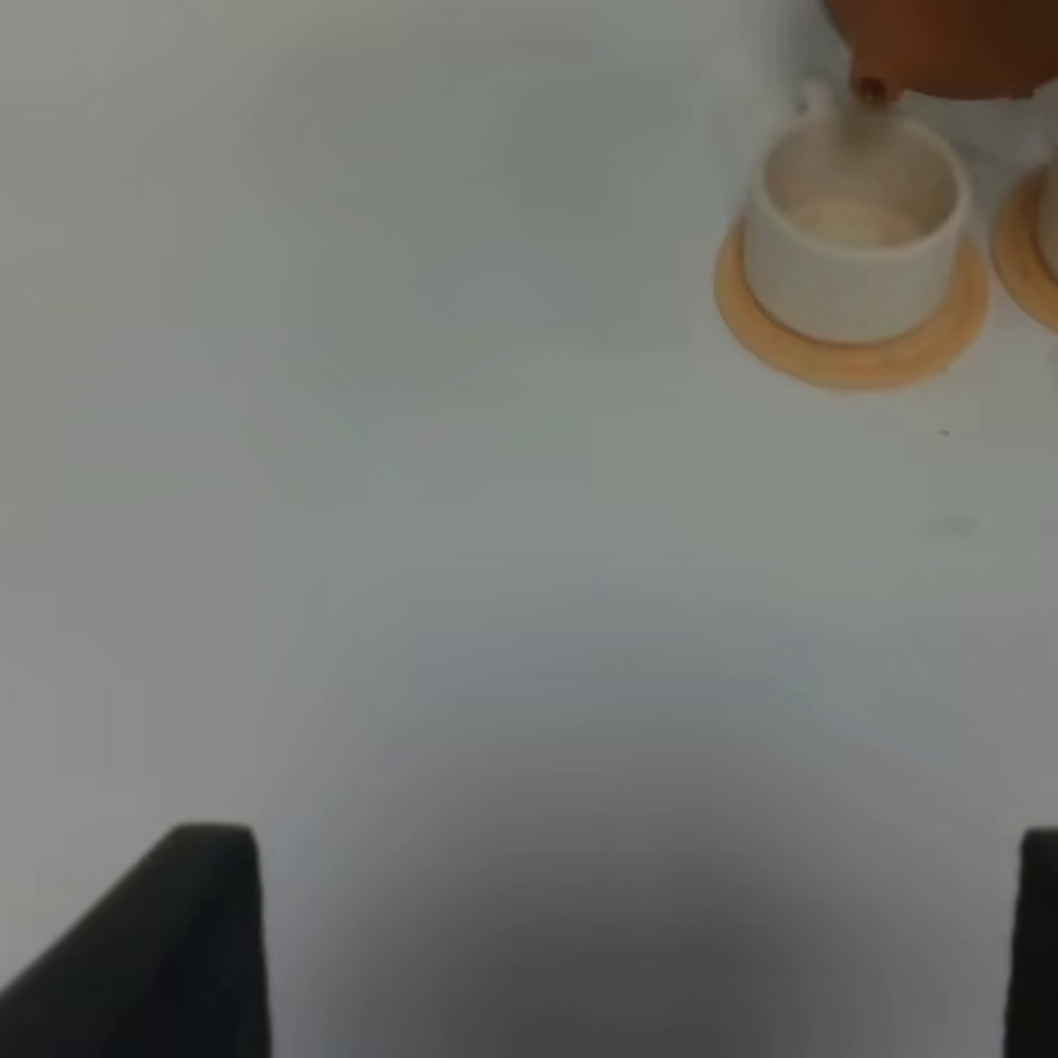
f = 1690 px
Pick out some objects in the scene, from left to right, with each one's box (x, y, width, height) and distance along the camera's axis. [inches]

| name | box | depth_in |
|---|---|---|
| round wooden coaster | [717, 221, 271, 171] | 17.4 |
| white cup | [745, 98, 229, 246] | 18.2 |

